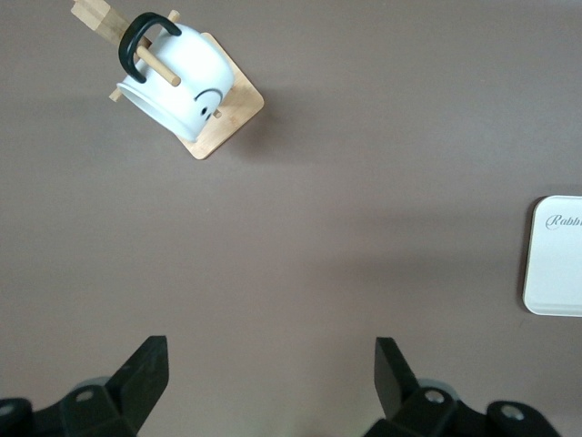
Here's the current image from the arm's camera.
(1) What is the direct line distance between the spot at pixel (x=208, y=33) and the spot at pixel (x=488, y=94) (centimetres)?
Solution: 49.6
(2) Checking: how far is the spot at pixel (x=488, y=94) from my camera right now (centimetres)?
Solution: 60.7
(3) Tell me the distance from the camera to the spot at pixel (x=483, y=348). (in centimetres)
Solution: 66.7
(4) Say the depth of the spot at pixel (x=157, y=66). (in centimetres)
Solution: 30.0
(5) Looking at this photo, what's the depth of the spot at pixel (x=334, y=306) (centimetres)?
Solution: 66.5
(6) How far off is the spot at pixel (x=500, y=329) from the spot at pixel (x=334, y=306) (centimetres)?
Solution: 31.8
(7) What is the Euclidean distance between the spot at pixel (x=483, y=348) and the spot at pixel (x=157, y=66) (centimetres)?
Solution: 70.9
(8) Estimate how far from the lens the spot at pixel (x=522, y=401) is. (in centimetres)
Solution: 67.9
